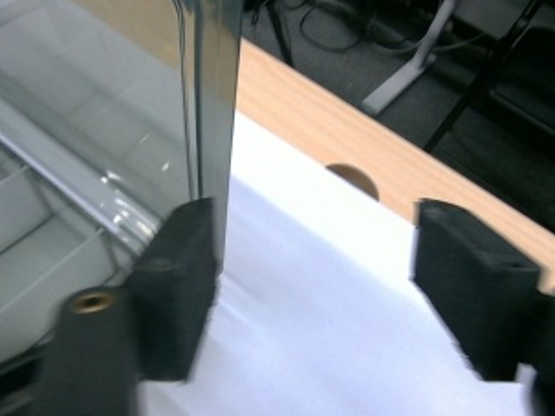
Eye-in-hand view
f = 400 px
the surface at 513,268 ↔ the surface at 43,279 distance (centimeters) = 15.6
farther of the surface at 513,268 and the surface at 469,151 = surface at 469,151
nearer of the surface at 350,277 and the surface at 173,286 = surface at 173,286
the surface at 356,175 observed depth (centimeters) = 30.5
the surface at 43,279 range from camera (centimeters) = 15.3
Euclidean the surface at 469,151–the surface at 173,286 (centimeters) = 147.3
